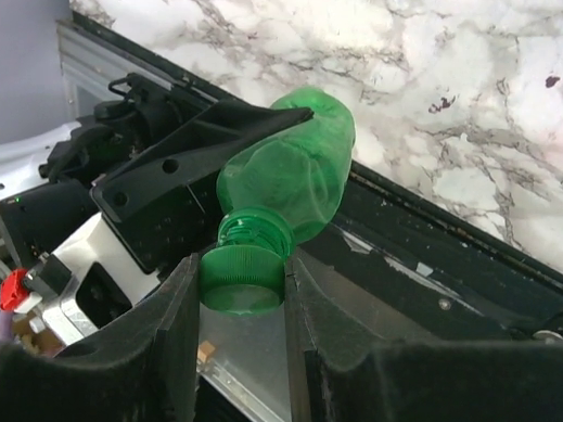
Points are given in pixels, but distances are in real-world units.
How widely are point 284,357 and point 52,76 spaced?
0.627 m

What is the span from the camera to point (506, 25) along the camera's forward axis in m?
0.328

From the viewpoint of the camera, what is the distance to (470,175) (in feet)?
1.286

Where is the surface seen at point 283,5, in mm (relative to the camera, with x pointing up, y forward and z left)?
(210, 433, -2)

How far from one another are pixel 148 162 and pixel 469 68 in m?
0.274

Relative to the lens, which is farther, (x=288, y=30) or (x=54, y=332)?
(x=288, y=30)

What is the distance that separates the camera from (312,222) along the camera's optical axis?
203mm

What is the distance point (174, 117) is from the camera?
56.8 centimetres

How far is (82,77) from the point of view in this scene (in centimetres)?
70.9

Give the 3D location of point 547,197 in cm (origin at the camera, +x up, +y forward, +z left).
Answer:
(1.1, 36.1, -22.2)

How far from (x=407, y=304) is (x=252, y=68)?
324mm

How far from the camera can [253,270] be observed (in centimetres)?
13.1

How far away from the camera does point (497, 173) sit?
377 mm

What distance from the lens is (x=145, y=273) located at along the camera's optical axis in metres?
0.260

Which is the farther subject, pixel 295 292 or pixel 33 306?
pixel 33 306

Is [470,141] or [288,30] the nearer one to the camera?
[470,141]

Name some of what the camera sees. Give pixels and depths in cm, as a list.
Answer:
- dark green cap (241, 277): 13.0 cm

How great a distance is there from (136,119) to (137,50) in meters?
0.143
